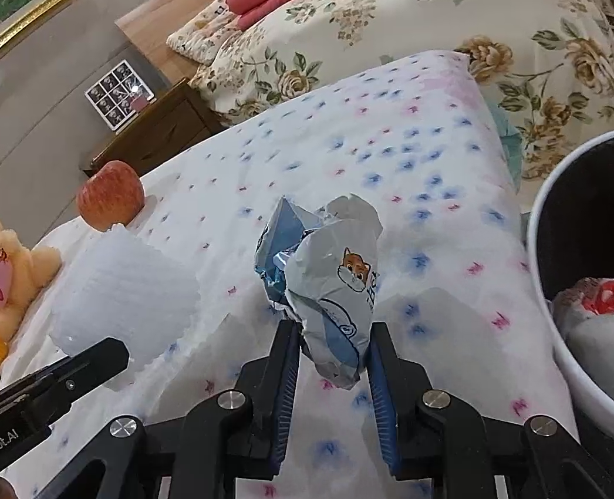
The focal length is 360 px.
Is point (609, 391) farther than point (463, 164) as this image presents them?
No

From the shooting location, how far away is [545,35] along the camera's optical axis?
1.678ft

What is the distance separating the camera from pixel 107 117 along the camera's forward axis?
4.284ft

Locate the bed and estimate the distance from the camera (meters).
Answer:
(380, 141), 0.245 meters

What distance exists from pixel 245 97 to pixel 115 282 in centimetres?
123.5

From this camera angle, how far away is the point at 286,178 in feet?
0.910

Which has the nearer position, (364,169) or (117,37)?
(364,169)

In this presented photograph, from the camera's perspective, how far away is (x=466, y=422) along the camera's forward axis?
67mm

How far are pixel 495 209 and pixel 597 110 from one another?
0.661 metres

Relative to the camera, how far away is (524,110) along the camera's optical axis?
0.660 m

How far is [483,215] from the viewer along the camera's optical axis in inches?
6.21

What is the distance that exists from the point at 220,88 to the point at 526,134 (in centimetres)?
109.4

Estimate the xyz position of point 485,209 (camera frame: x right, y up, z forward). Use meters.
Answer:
(0.087, 0.019, 0.160)

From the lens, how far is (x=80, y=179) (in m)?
1.421

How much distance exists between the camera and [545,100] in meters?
0.596

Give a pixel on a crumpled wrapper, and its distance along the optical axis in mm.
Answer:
[330,282], 104 mm

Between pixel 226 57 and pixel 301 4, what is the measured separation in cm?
37.8

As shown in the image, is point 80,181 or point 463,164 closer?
point 463,164

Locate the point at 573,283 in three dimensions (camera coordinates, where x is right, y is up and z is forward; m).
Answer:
(0.183, -0.026, 0.200)

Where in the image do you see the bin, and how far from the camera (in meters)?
(587, 386), 0.101 meters
